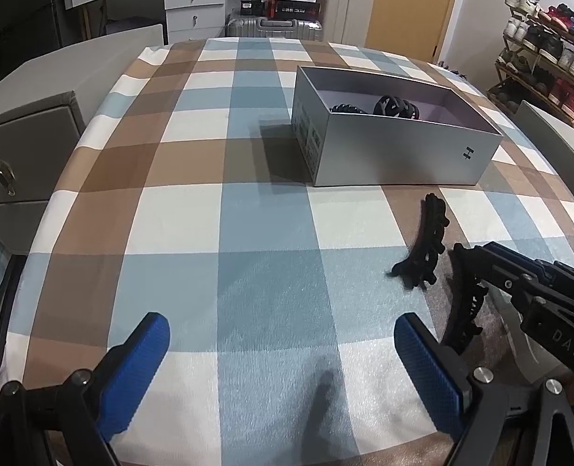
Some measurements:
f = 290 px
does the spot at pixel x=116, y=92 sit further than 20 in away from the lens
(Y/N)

N

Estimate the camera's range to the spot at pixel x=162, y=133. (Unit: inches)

Its depth is about 9.9 in.

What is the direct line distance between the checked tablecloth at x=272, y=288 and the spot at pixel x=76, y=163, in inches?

Approximately 8.6 in.

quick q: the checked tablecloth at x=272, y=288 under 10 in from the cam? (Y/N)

Y

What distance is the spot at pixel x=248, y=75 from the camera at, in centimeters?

Close to 35.8 cm.

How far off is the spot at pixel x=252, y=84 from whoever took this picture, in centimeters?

About 33.6 cm.

